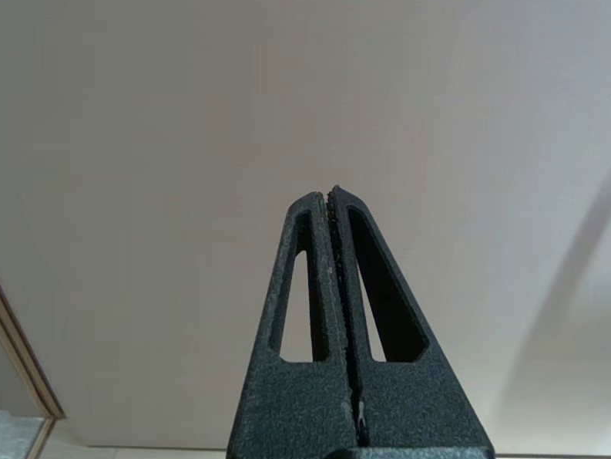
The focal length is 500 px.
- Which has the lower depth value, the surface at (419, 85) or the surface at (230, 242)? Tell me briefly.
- Looks like the surface at (419, 85).
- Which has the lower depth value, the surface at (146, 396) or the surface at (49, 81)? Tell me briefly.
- Looks like the surface at (49, 81).
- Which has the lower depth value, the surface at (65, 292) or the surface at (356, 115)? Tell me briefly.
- Looks like the surface at (356, 115).
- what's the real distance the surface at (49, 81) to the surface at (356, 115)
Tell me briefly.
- 29.6 cm or so.
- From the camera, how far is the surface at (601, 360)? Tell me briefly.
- Somewhere near 69.5 cm.
